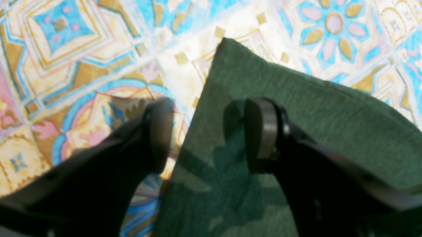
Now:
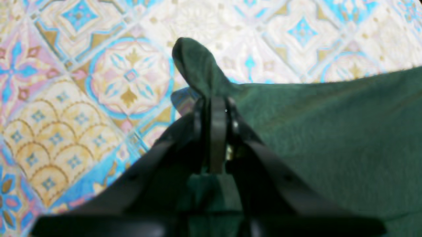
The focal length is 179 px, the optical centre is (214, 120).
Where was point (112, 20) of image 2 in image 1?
[116, 45]
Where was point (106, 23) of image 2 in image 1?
[105, 49]
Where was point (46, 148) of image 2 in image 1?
out of view
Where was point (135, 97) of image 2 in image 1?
hidden
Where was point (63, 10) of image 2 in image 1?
[35, 8]
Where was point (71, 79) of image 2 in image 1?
[31, 135]
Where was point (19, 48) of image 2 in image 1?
out of view
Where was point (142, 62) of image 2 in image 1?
hidden
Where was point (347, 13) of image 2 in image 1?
out of view
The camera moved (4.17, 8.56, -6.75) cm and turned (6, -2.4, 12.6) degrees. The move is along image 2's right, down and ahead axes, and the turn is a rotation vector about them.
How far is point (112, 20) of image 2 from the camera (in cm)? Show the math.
In image 1: (116, 45)
Lens distortion: small
Without the rotation = (116, 45) rotated by (-6, 2.4, -12.6) degrees = (117, 88)
Parallax in y = 88 - 20 = 68 px
Pixels from centre = 88 - 120 = -32 px
Depth = (focal length * move down - pixels from centre * move ahead) / parallax = (179 * 8.56 - (-32) * (-6.75)) / 68 = (1532.24 - 216) / 68 = 1316.24 / 68 = 19.4 cm
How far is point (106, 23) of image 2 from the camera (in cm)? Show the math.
In image 1: (105, 49)
Lens distortion: small
Without the rotation = (105, 49) rotated by (-6, 2.4, -12.6) degrees = (108, 94)
Parallax in y = 94 - 23 = 71 px
Pixels from centre = 94 - 120 = -26 px
Depth = (focal length * move down - pixels from centre * move ahead) / parallax = (179 * 8.56 - (-26) * (-6.75)) / 71 = (1532.24 - 175.5) / 71 = 1356.74 / 71 = 19.1 cm
